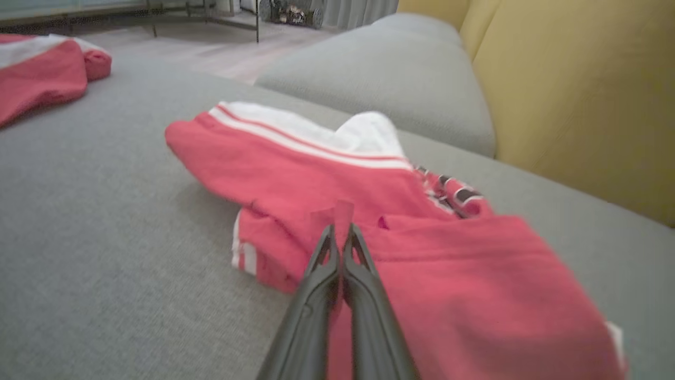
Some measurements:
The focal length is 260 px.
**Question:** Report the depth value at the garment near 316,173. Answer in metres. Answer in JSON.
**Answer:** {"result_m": 0.164}

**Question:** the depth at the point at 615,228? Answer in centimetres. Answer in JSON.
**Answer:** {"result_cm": 26.8}

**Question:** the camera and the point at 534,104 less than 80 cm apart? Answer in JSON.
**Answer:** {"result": true}

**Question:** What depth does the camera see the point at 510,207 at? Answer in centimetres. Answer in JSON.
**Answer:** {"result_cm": 25.0}

